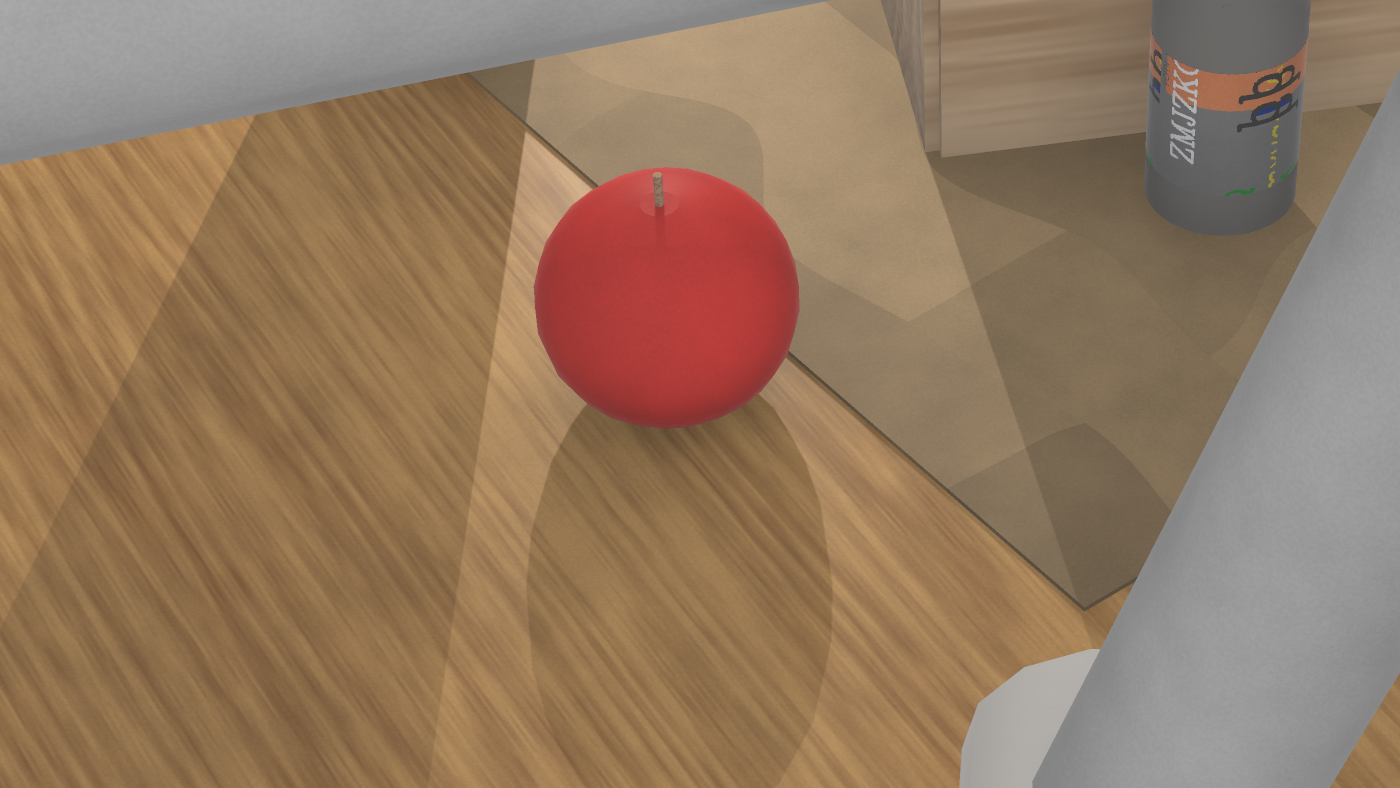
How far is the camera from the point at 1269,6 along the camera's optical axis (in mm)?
990

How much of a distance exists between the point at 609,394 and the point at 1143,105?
21.0 cm

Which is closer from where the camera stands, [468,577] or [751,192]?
[468,577]

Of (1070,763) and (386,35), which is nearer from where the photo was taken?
(386,35)

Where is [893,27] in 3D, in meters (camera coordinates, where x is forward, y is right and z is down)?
(1.110, 0.060, -0.115)

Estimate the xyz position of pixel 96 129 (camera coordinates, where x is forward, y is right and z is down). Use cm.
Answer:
(51.8, -8.8, -3.9)

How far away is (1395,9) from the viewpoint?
1.057m

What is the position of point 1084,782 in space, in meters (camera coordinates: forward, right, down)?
(0.706, 0.076, 0.077)

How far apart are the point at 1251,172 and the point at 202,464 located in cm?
31.1

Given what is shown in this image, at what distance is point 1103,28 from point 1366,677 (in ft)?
1.368

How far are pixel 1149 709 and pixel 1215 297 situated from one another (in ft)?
1.161

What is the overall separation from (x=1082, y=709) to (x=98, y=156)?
488mm

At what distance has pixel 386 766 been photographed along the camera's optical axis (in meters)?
0.906

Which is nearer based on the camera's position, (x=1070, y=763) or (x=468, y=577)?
(x=1070, y=763)

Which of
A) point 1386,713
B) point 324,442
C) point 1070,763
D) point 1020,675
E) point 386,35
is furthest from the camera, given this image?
point 324,442

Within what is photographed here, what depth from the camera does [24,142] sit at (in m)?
0.517

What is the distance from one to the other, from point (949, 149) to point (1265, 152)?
3.97 inches

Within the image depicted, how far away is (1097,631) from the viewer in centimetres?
92.8

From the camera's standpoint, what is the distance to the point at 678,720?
2.993 feet

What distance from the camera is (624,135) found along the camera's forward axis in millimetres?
1088

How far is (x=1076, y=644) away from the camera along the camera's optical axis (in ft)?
3.033

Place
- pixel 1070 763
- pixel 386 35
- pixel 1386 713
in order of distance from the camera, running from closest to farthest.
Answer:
pixel 386 35
pixel 1070 763
pixel 1386 713

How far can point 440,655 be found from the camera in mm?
933
